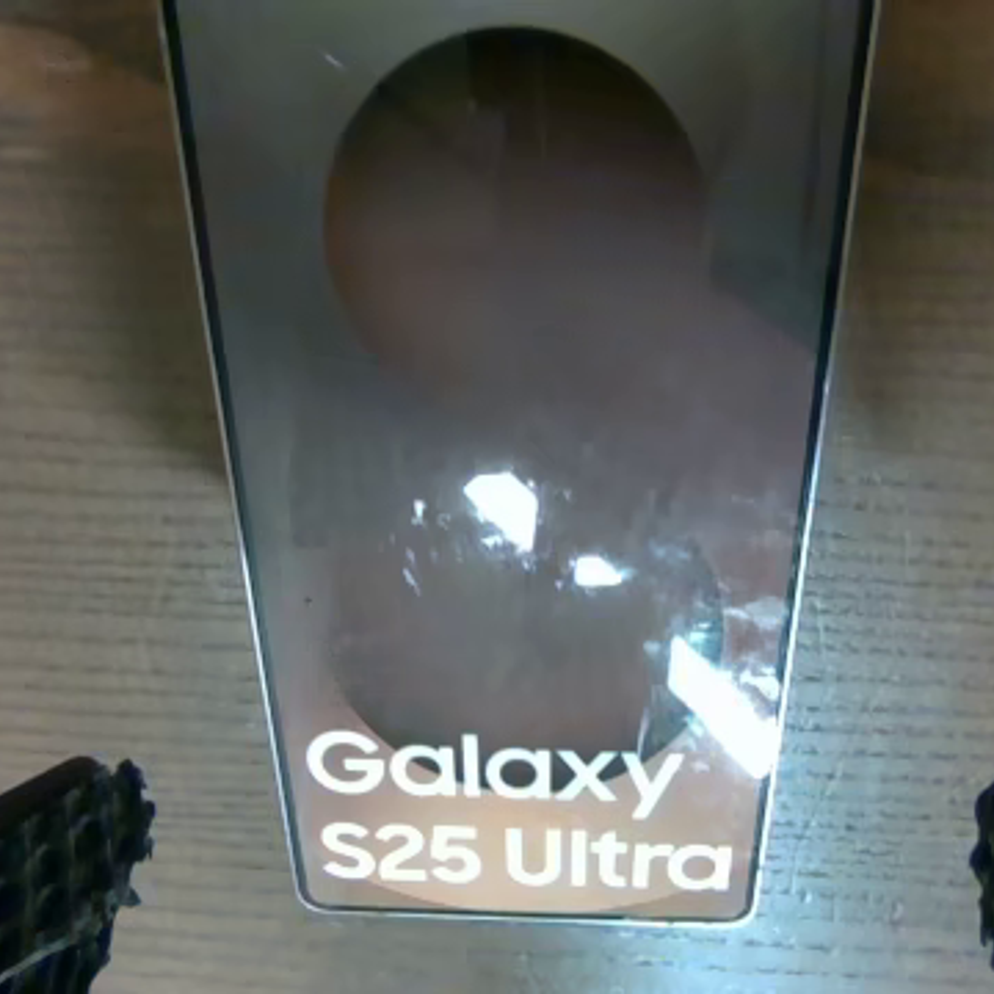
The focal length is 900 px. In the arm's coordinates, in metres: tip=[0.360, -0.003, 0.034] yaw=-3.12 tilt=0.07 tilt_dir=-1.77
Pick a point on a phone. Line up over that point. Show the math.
Phone: pixel (531, 470)
Where the gripper would land: (552, 642)
Error right in the image ≈ -0.002 m
Error up in the image ≈ 0.026 m
Image right, in the arm's axes = (cos(yaw), sin(yaw)) = (cos(-3.12), sin(-3.12)) = (-1.000, -0.022)
Image up, in the arm's axes = (-sin(yaw), cos(yaw)) = (0.022, -1.000)
Move = error right × image right + error up × image up = -0.002 × (-1.000, -0.022) + 0.026 × (0.022, -1.000) = (0.003, -0.026) m
Goal = tip + move = (0.360, -0.003) + (0.003, -0.026) = (0.363, -0.029) m
Distance to move = √(0.003² + (-0.026)²) = 0.026 m
Lined up to begin with (within 0.02 m)? 0.026 ≥ 0.02, so no
